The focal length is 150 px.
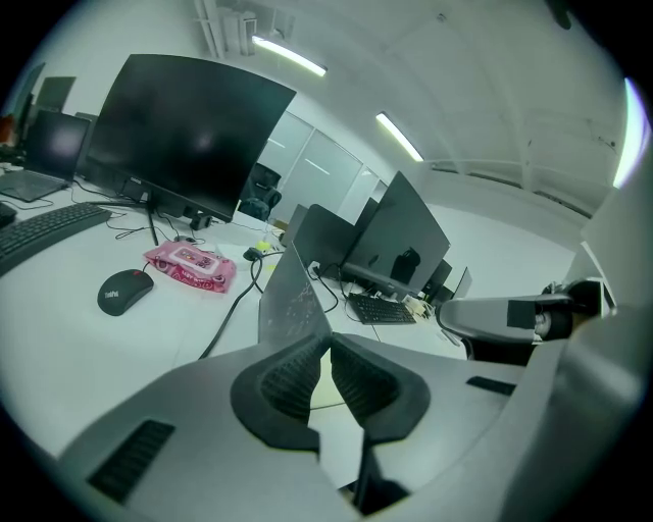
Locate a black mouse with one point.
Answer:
(124, 290)

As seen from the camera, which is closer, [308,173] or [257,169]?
[257,169]

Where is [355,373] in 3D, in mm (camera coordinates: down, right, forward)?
(68, 17, 77)

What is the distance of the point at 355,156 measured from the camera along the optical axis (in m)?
2.96

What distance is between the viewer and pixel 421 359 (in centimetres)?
6.1

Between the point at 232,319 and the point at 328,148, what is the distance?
3.40 meters

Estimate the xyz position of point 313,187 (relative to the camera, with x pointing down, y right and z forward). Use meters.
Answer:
(-1.410, -0.253, 2.944)

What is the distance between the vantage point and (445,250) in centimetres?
77.0

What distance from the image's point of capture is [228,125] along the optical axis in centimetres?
26.2

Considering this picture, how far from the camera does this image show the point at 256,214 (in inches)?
51.85

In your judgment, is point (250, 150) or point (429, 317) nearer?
point (250, 150)

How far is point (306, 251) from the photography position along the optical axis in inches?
23.61

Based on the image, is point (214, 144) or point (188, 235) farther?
point (188, 235)

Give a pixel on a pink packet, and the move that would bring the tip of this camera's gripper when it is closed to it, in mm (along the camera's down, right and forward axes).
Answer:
(190, 266), offset (-35, -274, 136)

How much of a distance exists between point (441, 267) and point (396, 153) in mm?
3316

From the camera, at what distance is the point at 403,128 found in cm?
273.1

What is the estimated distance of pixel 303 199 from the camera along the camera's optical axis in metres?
2.97

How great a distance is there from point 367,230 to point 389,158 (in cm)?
383.2

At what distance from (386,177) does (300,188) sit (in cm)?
210.6

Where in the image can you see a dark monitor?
[188,134]
